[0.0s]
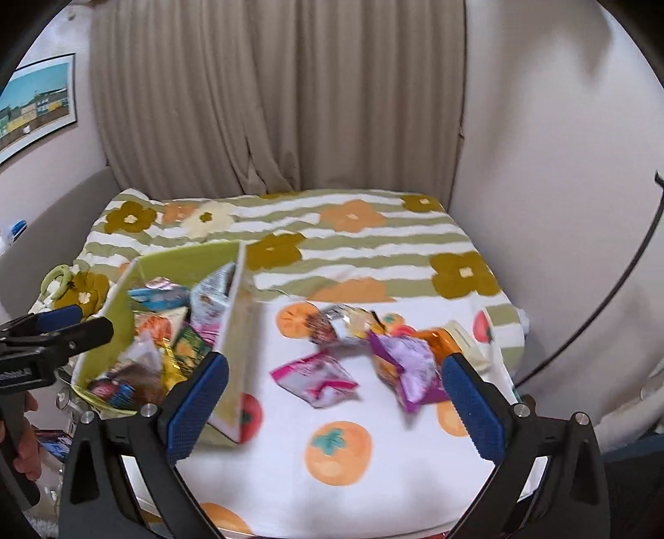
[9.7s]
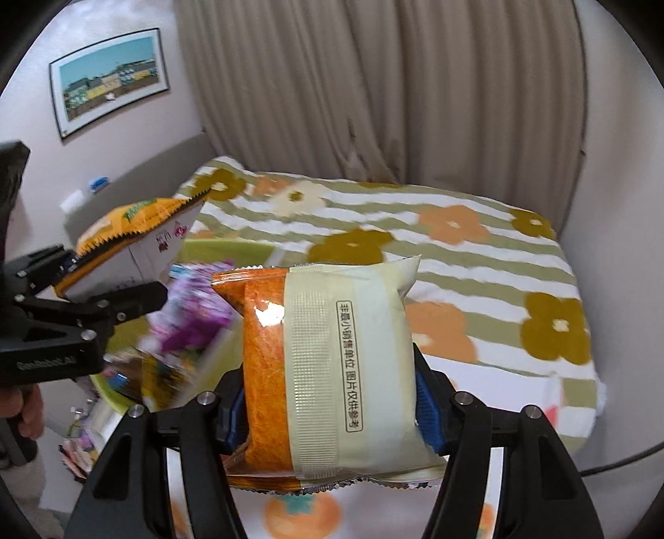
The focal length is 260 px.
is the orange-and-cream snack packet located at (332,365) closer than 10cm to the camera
yep
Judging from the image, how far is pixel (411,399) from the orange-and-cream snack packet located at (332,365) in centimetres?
My estimate is 3.2cm.
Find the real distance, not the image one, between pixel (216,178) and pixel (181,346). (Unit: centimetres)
120.5cm
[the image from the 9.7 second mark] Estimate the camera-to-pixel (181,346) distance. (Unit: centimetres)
Somewhere near 27.4cm.
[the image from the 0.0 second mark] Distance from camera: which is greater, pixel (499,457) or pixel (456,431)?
Pixel (456,431) is the more distant one.
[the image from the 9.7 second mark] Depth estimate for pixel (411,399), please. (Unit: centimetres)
Maybe 8.2cm.
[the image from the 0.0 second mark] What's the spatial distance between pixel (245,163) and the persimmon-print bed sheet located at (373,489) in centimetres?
Straight line: 146.2cm.
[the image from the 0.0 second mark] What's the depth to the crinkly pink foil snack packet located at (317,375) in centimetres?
The depth is 33.4cm.
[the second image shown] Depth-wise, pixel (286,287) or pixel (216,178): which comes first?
Closer: pixel (286,287)
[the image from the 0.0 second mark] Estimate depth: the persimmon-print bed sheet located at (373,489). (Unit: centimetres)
Close to 24.3cm.
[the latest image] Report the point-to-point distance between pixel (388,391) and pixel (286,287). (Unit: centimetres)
About 5.3cm, straight-line.
